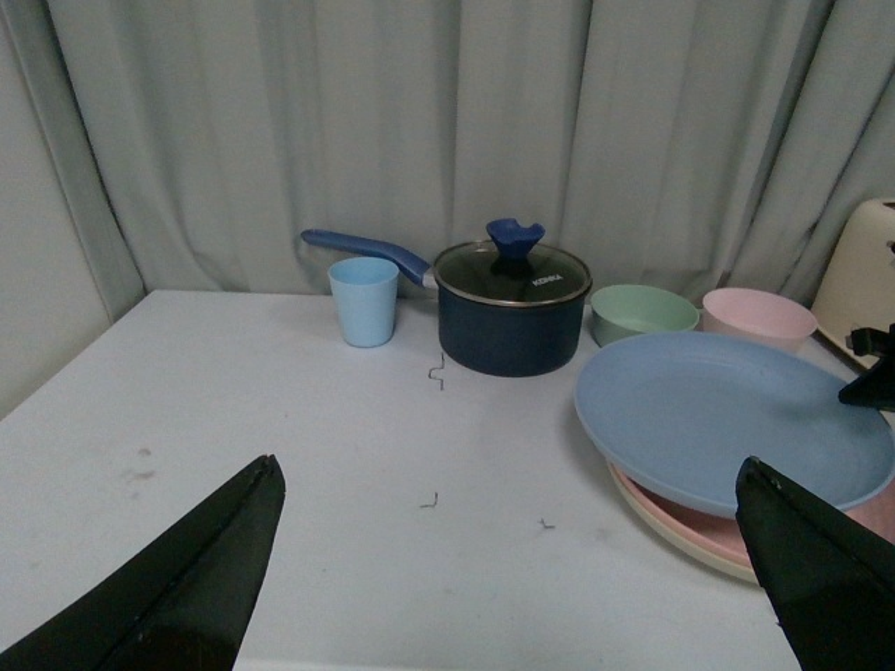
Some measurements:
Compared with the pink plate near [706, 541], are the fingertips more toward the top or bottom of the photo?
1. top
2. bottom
1
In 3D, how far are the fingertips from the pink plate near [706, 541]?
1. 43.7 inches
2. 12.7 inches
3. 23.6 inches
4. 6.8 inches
2
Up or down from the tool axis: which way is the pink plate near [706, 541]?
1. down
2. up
1
